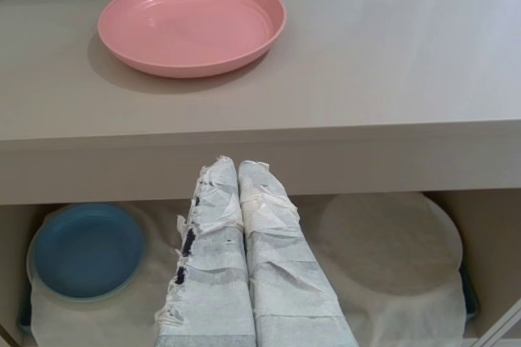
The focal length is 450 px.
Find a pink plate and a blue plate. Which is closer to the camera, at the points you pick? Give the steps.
Pink plate: at (190, 25), depth ≈ 51.5 cm
Blue plate: at (91, 240), depth ≈ 84.3 cm
Depths: 51.5 < 84.3
Answer: pink plate
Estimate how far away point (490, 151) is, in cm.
42.3
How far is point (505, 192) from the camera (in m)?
0.68
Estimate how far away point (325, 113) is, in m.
0.41
